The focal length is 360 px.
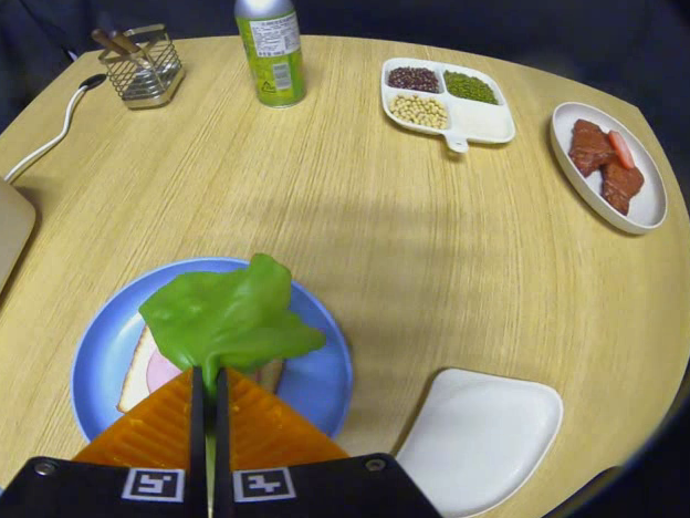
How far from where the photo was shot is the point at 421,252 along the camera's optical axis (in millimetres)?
308

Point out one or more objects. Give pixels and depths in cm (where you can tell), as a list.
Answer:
- blue plate [319, 380]: 23.5 cm
- greens [230, 318]: 15.5 cm
- white tray [479, 438]
- bread [139, 370]: 21.3 cm

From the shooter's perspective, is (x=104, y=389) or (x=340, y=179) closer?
(x=104, y=389)

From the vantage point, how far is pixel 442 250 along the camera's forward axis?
1.015ft

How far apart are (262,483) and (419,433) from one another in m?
0.199

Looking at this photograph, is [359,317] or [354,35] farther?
[354,35]

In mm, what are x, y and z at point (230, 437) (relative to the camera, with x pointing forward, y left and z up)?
(91, 28, -61)

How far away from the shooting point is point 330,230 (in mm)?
316

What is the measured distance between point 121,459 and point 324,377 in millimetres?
174

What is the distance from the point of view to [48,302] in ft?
0.847

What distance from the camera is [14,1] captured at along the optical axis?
0.378 m

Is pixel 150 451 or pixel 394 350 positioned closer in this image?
pixel 150 451

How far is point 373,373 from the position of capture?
0.257 m

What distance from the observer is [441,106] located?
379 mm

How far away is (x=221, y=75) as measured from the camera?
1.427 feet

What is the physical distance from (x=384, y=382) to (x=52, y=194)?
0.426 metres

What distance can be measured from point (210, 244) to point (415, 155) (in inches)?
9.03

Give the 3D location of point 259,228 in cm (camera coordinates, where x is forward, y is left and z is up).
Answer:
(31.4, 7.5, 3.1)
